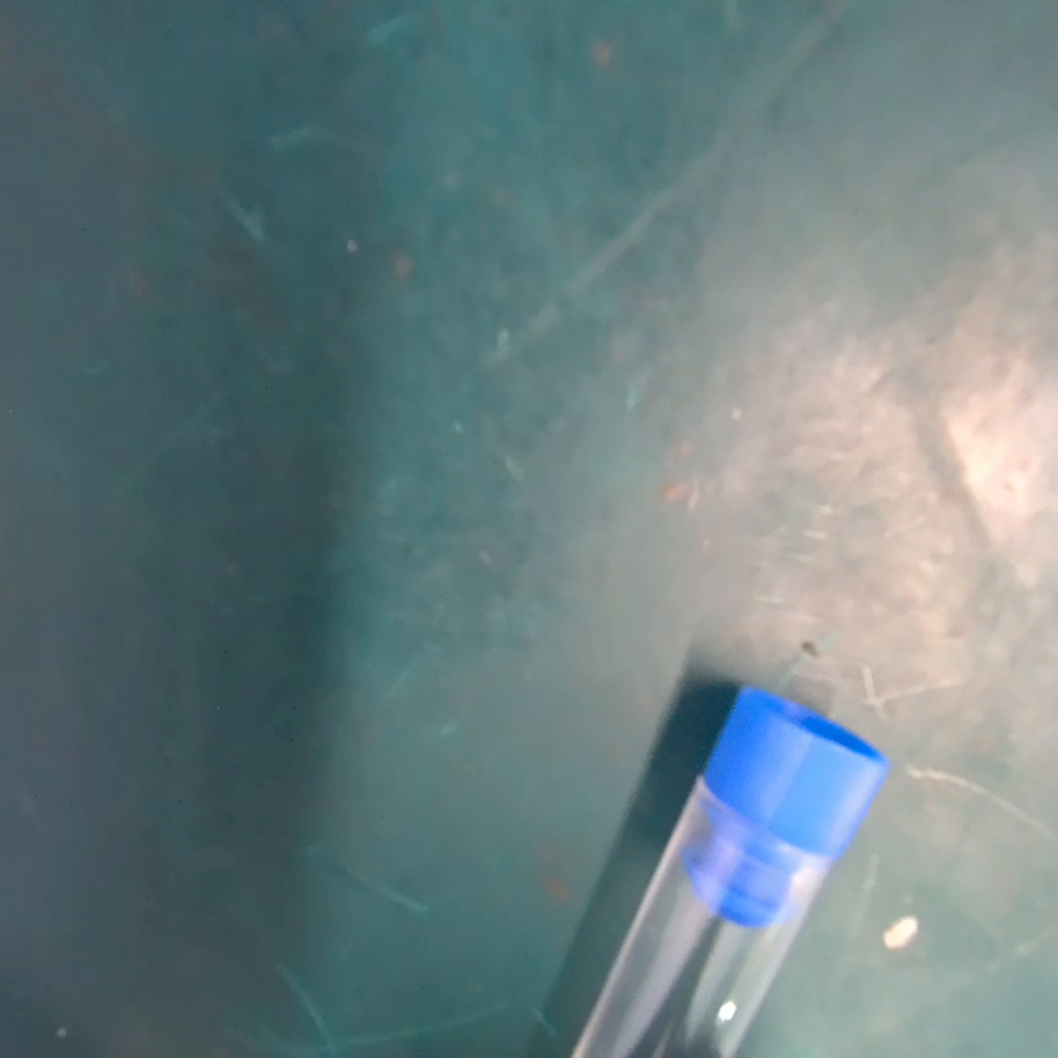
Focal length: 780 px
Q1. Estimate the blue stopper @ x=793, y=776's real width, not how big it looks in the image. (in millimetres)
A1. 16 millimetres

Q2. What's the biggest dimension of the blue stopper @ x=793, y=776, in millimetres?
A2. 23 millimetres

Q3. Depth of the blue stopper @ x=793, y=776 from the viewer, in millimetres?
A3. 78 millimetres

